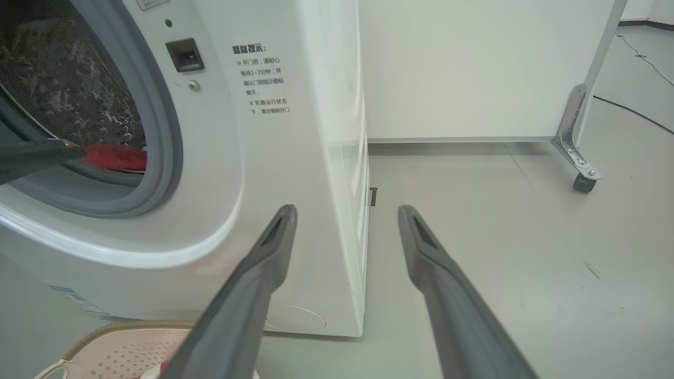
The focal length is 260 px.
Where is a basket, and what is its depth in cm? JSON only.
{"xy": [120, 350], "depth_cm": 36.5}
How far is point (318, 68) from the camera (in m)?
0.163
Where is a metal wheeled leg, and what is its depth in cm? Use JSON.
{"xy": [588, 177], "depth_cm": 59.4}
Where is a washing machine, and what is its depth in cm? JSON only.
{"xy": [214, 83], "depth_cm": 18.1}
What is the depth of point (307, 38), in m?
0.146
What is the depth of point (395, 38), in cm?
61.7
